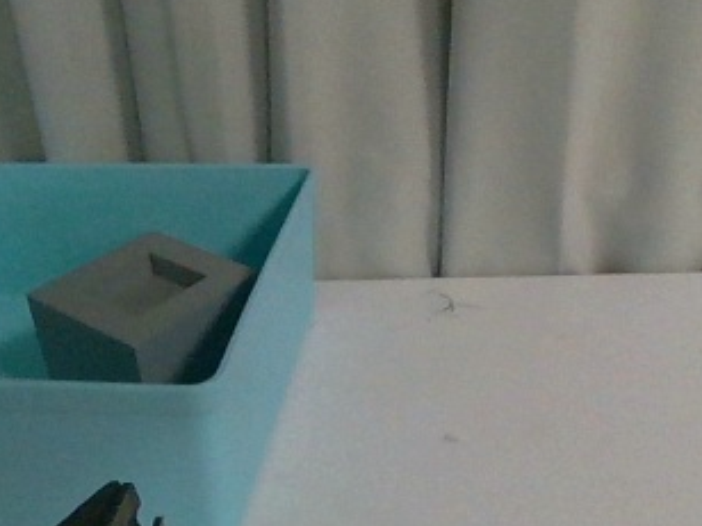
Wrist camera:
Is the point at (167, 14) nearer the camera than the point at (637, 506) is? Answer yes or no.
No.

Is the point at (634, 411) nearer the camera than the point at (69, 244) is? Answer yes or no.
Yes.

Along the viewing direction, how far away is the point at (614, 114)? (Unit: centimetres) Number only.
60

